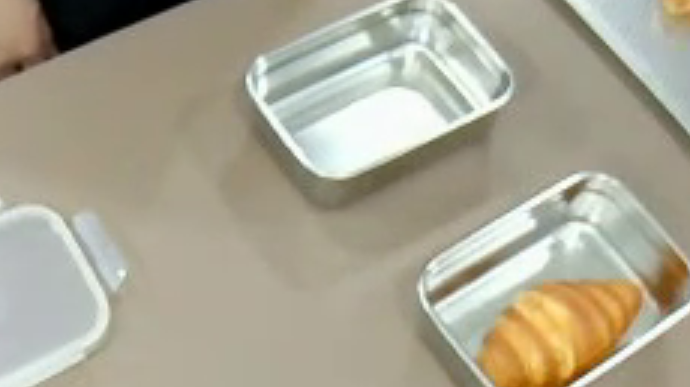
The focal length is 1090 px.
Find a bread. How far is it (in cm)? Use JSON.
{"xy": [565, 328], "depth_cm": 70.9}
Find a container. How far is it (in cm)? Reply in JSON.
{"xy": [397, 82], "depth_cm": 86.6}
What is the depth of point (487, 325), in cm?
75.7
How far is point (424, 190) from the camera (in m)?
0.814
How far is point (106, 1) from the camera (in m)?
0.923
